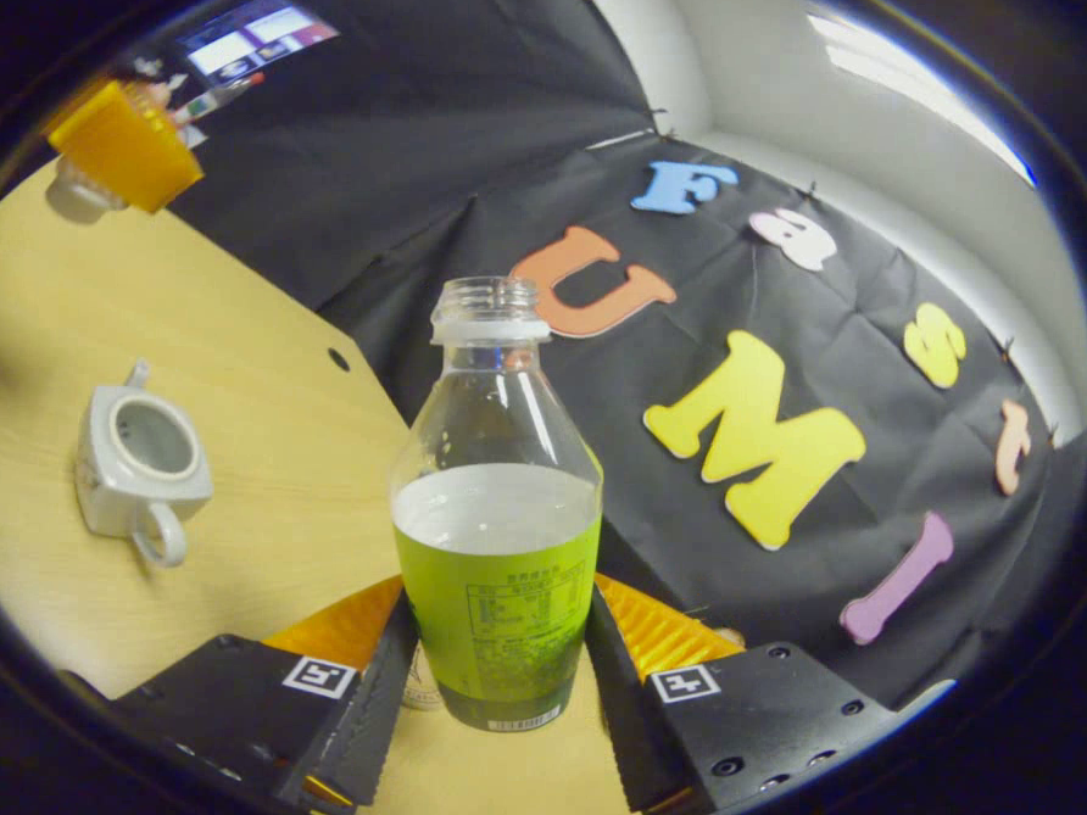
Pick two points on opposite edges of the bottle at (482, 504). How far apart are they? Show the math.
Physical size ≈ 5.4 cm
Edge pixels: (391, 504), (600, 504)
Apparent size = 600 − 391 = 209 px
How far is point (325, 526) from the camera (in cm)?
30.7
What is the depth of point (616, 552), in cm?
55.8
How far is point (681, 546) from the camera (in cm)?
53.2
